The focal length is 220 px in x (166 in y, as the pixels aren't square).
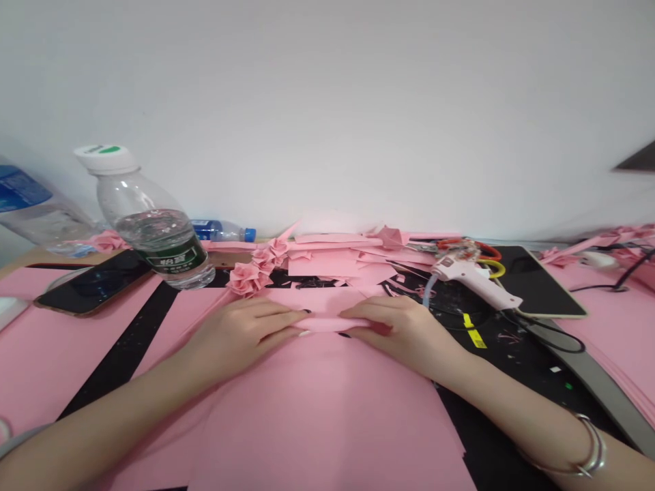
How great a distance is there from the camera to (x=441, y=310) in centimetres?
31.8

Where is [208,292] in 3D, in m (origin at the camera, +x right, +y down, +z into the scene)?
(-0.171, 0.089, 0.293)

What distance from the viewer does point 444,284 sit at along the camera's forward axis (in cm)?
36.1

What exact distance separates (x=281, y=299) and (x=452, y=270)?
0.823 ft

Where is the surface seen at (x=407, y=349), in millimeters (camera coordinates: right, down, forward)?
(72, 127, 205)

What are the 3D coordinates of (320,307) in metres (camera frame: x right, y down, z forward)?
(-0.010, 0.113, 0.291)

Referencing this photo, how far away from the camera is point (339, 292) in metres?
0.316

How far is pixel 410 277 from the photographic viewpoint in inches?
14.13

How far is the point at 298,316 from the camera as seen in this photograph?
23.7cm

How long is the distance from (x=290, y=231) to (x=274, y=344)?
0.206 metres

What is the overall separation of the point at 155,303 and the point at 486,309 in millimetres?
456

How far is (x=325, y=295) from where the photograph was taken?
30.9 centimetres

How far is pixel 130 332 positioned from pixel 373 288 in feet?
1.038

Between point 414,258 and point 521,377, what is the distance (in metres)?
0.217

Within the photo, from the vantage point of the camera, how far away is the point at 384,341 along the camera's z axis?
0.223 metres

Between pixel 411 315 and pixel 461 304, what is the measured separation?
17.4cm

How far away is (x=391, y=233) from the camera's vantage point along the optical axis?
13.58 inches

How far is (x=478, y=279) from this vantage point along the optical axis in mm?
321
